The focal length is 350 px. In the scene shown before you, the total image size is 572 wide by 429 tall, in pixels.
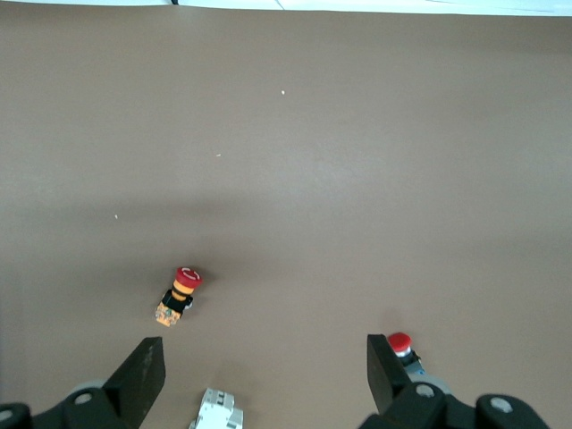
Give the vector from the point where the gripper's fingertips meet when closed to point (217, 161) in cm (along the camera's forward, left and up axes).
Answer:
(32.7, 8.9, 13.7)

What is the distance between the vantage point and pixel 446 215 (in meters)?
0.528

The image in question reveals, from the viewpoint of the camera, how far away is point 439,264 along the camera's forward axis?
534mm

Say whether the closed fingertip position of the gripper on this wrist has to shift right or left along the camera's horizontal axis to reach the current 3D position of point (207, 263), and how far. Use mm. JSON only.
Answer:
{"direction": "left", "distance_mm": 105}

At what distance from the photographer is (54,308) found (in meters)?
0.485

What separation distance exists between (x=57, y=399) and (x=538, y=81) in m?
0.858

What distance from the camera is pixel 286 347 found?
0.521 m

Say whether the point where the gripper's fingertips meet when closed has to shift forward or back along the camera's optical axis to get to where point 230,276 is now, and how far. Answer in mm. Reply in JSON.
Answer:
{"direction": "forward", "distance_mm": 341}

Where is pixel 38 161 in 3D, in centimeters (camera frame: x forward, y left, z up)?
(46.7, 34.0, 7.5)

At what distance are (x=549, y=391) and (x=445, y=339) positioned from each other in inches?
8.13

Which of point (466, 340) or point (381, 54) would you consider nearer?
point (381, 54)

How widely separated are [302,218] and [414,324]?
24.4 cm

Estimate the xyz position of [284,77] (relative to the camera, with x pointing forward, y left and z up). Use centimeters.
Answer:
(49.0, 0.5, 19.7)

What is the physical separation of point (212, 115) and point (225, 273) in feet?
0.743

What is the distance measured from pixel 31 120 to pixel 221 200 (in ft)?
0.901

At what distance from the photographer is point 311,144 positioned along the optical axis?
50.1cm

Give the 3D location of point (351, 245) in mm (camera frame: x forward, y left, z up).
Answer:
(519, -95, -44)

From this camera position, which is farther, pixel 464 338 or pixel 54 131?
pixel 464 338

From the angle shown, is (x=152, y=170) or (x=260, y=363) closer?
(x=152, y=170)

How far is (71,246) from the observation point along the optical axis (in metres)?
0.480

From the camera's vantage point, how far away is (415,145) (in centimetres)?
51.5

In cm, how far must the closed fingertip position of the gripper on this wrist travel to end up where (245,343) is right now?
37.9

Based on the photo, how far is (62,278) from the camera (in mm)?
482

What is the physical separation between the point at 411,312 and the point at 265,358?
23.5 centimetres

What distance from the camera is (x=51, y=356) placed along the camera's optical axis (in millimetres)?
490
